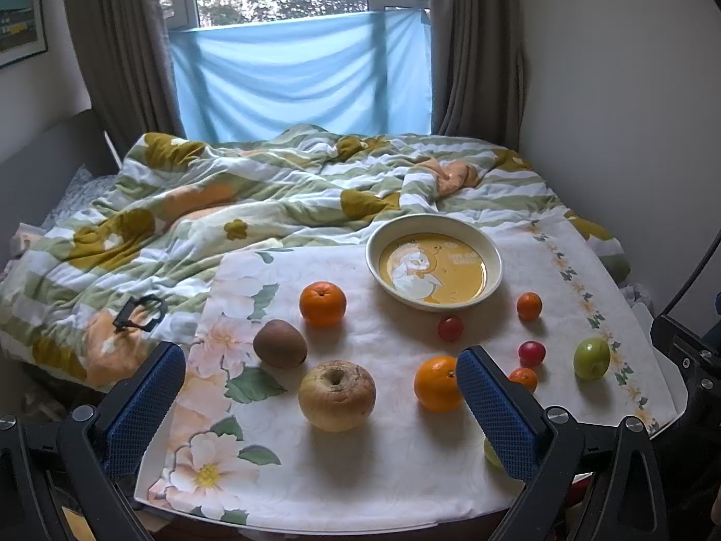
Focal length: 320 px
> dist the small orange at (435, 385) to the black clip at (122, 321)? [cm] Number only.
70.2
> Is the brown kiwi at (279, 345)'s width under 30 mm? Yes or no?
No.
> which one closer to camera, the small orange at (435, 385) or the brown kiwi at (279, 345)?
small orange
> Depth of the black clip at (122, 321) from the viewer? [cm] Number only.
65.4
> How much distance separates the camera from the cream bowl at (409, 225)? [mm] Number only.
504
